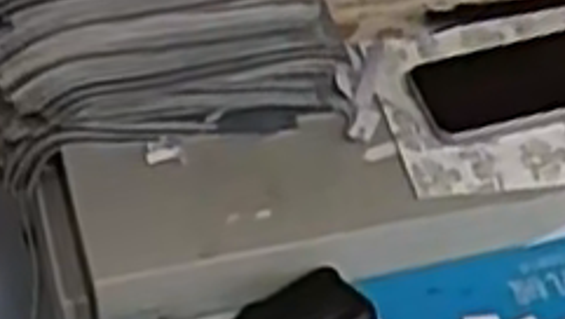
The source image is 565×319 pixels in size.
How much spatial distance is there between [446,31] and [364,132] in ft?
0.330

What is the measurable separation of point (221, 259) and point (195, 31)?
0.138 metres

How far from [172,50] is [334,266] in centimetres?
15.2

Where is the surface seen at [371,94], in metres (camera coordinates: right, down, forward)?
(0.053, -0.039, 0.843)

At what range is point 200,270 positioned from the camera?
0.730 meters

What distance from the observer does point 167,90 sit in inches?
31.38

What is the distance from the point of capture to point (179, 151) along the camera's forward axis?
794mm

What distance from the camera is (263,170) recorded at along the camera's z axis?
785 mm

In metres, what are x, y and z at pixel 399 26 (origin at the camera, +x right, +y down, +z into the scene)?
(0.074, -0.084, 0.892)

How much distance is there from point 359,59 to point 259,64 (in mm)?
85

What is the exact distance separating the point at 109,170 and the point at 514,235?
0.231 meters

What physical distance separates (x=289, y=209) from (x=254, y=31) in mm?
110

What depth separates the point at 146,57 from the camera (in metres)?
0.780

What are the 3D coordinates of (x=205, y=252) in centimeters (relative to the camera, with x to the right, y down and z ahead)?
(-4.1, 4.9, 74.5)

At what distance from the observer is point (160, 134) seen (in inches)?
31.99

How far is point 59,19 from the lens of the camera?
0.753 m

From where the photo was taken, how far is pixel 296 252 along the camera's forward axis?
0.738 m

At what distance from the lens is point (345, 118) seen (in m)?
0.828
